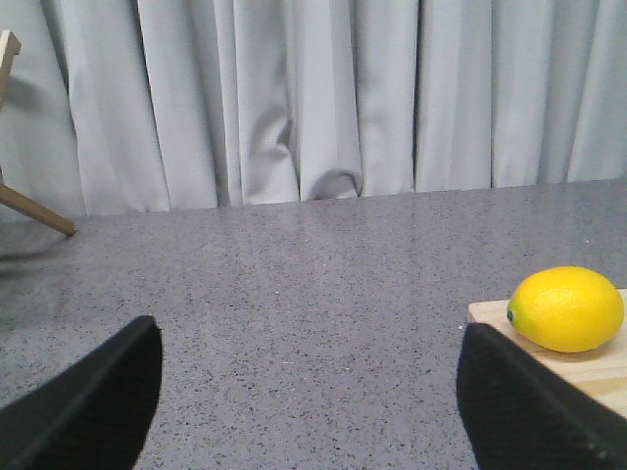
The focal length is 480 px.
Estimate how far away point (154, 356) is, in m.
0.10
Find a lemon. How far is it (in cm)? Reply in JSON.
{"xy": [566, 308], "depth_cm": 35.5}
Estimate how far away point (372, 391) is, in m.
0.38
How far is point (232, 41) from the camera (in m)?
0.66
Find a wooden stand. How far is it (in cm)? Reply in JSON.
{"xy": [12, 198], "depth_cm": 56.3}
